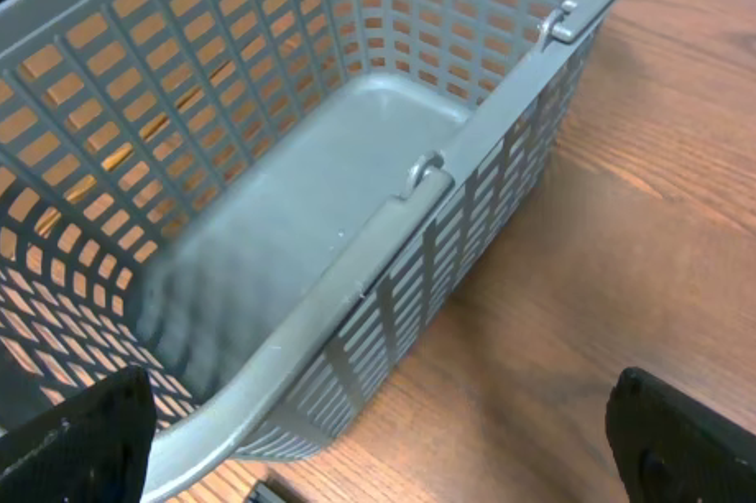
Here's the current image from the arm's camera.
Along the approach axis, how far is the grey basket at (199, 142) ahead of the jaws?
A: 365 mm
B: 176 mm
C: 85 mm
A
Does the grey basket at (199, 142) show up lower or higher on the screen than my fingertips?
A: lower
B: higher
B
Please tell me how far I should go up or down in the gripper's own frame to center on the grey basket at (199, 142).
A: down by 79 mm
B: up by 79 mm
A
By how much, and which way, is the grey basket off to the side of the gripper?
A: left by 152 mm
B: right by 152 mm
A
